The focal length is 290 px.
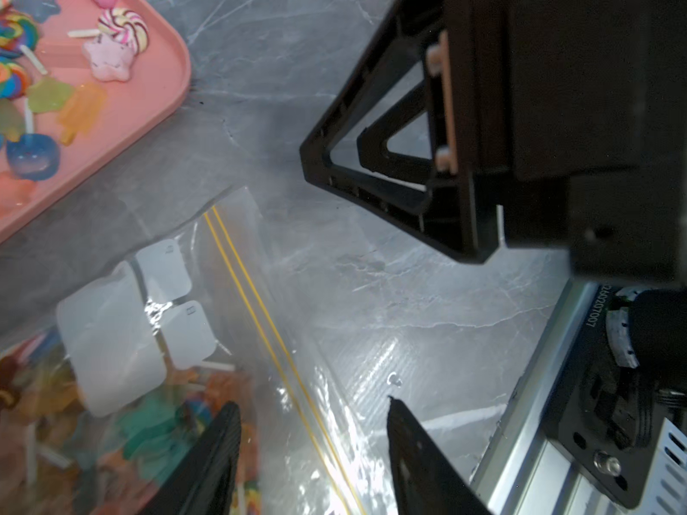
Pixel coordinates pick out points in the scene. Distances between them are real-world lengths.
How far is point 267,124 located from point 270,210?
2.13 inches

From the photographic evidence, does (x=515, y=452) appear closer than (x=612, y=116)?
No

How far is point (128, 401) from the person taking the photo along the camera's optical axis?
0.357 feet

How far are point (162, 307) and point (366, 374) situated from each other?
11.2cm

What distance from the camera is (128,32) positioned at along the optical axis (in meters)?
0.151

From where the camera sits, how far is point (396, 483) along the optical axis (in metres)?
0.092

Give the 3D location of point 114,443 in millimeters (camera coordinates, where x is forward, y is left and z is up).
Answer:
(104, 89, -68)

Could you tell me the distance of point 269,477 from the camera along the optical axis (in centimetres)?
14.1

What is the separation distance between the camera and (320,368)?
159 mm

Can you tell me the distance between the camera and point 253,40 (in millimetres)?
187

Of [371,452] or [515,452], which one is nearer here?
[371,452]

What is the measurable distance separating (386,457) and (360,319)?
0.070 metres

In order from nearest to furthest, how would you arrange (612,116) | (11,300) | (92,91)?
(612,116), (11,300), (92,91)

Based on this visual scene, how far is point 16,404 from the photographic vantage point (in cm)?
9.0

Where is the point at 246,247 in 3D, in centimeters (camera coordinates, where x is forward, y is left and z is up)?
(15.8, 5.6, 0.5)

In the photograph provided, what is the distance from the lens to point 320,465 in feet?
0.490

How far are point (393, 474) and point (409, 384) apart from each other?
0.273ft

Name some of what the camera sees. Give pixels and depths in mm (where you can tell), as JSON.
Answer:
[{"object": "pink tray", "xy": [126, 110], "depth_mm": 149}, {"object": "clear ziploc bag", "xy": [197, 285]}]
